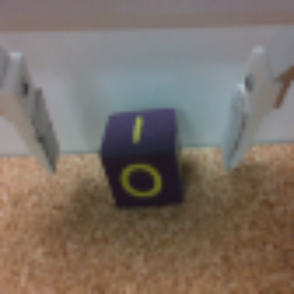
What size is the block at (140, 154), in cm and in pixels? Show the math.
True size ≈ 4.6 cm
Edges: (137, 114), (144, 205)
Apparent size = √((144 − 137)² + (205 − 114)²) = 91 px
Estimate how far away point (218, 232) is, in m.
0.170
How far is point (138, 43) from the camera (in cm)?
19.0
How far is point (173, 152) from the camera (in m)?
0.167
